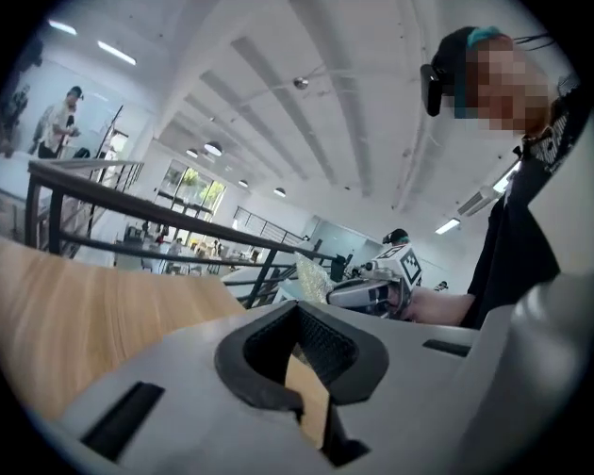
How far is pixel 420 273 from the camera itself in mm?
241

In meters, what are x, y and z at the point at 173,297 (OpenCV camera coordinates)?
(-0.502, 0.247, 0.452)

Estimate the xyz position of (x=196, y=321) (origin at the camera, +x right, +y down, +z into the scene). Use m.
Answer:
(-0.368, 0.312, 0.417)

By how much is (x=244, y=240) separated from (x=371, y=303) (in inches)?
36.72

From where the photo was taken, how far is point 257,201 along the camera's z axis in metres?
6.258

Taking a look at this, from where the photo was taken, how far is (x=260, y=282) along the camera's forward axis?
132.5 centimetres

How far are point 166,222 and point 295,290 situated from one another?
3.446 feet

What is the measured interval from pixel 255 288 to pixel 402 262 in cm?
131.4

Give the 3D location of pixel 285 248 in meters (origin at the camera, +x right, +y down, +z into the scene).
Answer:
(-0.123, 0.113, 1.469)

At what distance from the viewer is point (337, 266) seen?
3.152 metres

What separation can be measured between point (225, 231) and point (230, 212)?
20.289ft

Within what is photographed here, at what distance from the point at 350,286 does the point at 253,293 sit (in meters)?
1.265

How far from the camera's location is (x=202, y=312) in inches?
18.73

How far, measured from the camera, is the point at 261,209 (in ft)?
20.452

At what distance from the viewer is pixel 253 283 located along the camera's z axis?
4.291 ft

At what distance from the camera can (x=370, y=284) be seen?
22.9 centimetres

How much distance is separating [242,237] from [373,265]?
87.9 cm

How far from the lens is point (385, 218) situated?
481.2 cm
